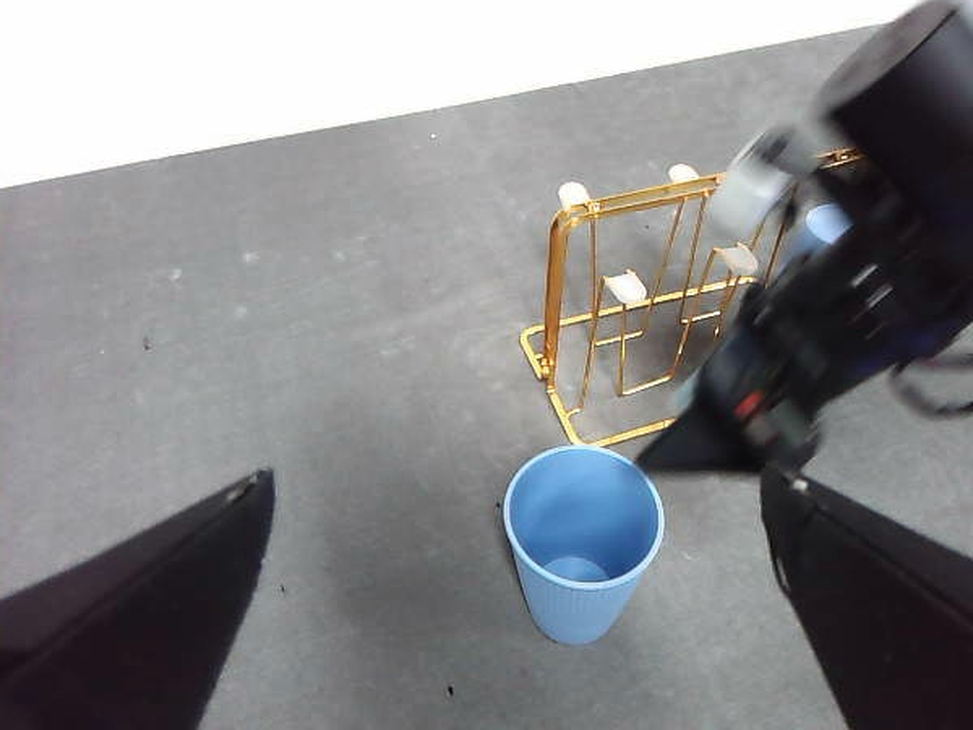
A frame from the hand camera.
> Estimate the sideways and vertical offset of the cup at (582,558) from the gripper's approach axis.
Aligning the claw with the cup at (582,558) in the gripper's frame takes 0.042 meters to the right and 0.225 meters down.
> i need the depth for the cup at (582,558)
Maybe 0.474 meters.
